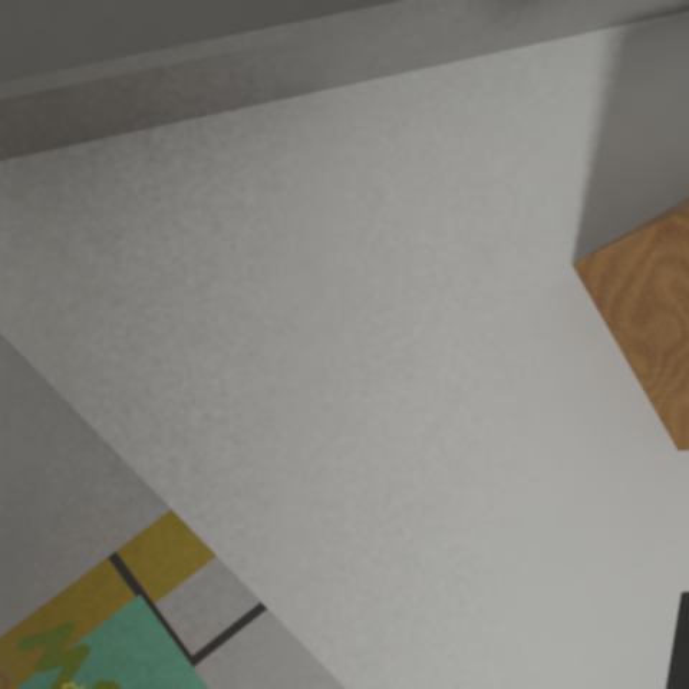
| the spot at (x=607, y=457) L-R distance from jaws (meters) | 0.078 right |
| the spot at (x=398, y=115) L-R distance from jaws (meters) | 0.027 right |
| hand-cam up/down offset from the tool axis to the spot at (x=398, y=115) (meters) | 0.034 up |
